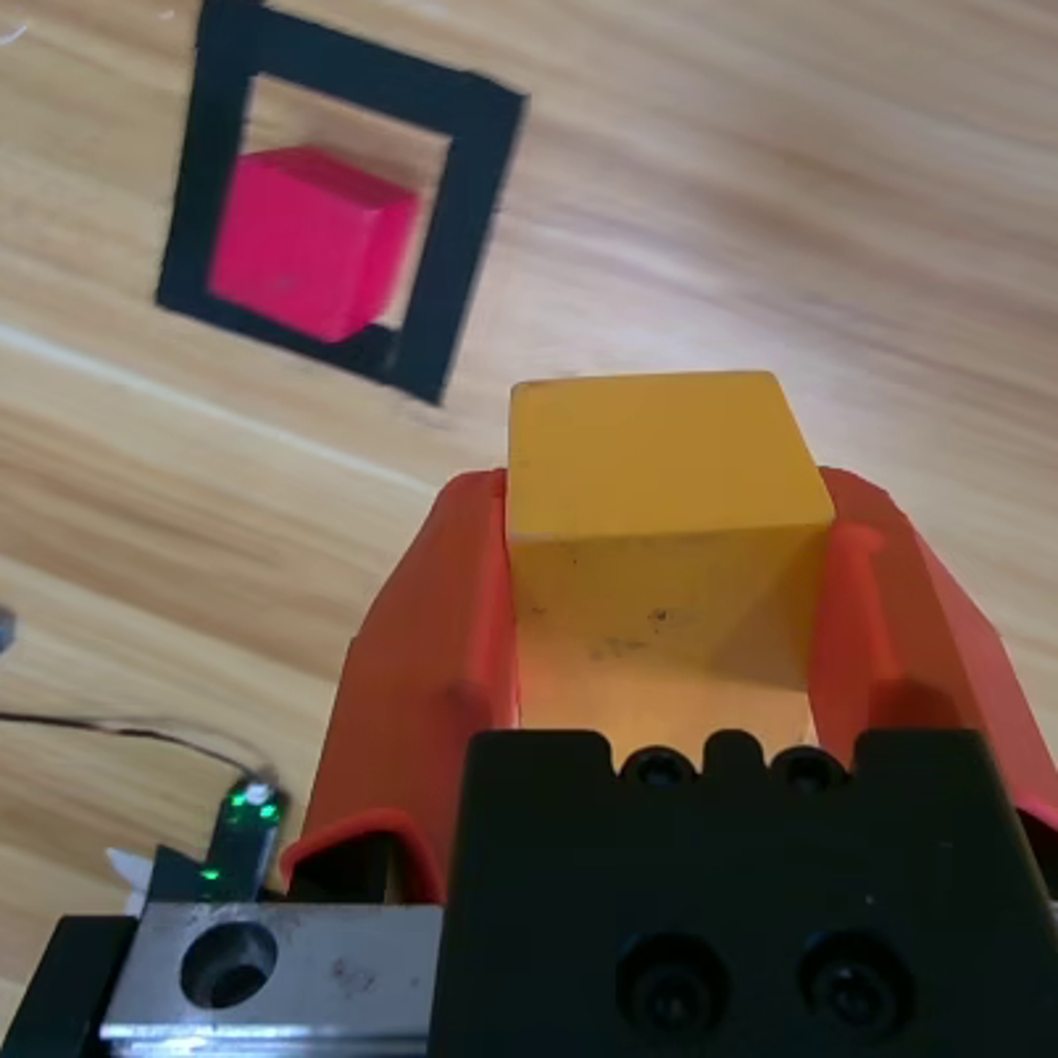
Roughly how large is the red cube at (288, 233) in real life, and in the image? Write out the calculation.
Physical size ≈ 5.2 cm
Opposite edges: (224, 212), (398, 270)
Size in pixels = √((398 - 224)² + (270 - 212)²) = 183 px
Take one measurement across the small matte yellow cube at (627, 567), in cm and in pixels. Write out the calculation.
Physical size ≈ 3.8 cm
Opposite edges: (512, 571), (820, 561)
Size in pixels = √((820 - 512)² + (571 - 561)²) = 308 px
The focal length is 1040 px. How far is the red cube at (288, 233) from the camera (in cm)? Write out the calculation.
Depth = focal length × physical size / size in pixels = 1040 × 5.2 / 183 = 29.6 cm
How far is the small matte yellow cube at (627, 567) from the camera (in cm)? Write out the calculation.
Depth = focal length × physical size / size in pixels = 1040 × 3.8 / 308 = 12.8 cm
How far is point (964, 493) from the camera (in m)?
0.317
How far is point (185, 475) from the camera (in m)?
0.358
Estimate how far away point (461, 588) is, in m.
0.116
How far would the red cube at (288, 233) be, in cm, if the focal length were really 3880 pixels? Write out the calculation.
Depth = focal length × physical size / size in pixels = 3880 × 5.2 / 183 = 110.3 cm
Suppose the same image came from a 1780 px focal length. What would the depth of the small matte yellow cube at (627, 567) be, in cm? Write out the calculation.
Depth = focal length × physical size / size in pixels = 1780 × 3.8 / 308 = 22.0 cm
